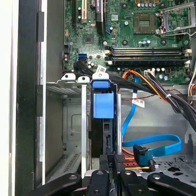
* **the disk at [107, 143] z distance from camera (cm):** 17.4
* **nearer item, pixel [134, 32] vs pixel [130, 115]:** pixel [130, 115]
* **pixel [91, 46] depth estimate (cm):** 32.0
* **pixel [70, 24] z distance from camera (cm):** 32.4
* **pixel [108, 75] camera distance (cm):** 17.1
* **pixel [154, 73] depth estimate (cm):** 28.8
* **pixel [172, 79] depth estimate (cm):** 30.8
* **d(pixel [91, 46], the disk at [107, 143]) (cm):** 21.1
